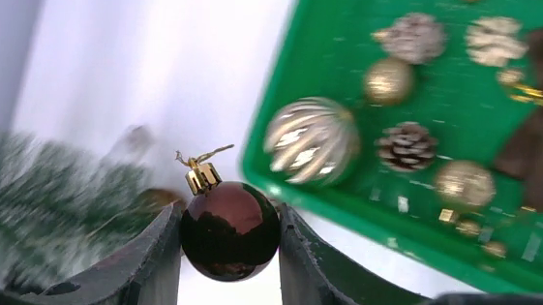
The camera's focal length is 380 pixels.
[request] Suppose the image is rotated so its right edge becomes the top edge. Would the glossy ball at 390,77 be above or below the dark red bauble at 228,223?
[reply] above
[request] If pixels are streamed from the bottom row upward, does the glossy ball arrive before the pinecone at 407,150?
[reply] no
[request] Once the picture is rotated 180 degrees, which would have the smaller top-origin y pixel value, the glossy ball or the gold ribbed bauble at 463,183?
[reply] the gold ribbed bauble
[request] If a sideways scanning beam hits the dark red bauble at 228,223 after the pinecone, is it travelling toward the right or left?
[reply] left
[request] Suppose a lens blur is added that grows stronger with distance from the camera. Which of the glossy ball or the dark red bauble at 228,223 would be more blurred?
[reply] the glossy ball
